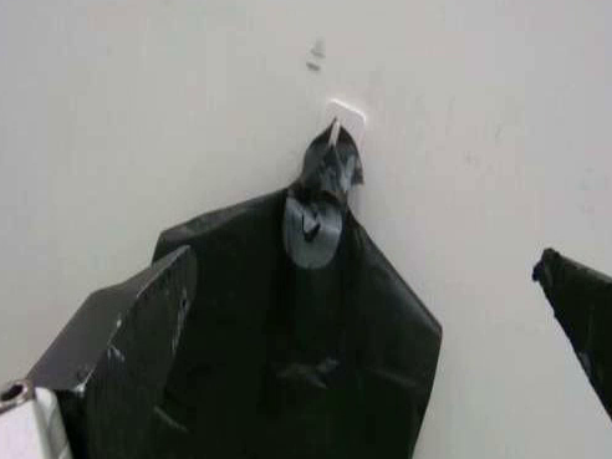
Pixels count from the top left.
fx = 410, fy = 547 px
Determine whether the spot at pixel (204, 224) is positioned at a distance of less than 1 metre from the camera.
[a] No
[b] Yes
b
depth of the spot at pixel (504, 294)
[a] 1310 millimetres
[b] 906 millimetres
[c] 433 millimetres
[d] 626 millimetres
c
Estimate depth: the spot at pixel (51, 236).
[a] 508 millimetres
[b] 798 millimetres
a
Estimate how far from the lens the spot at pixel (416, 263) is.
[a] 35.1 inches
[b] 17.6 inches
b
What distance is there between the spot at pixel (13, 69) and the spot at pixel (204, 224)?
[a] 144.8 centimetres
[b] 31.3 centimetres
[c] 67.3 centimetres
b
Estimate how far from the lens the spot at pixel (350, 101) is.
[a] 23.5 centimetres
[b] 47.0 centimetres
b
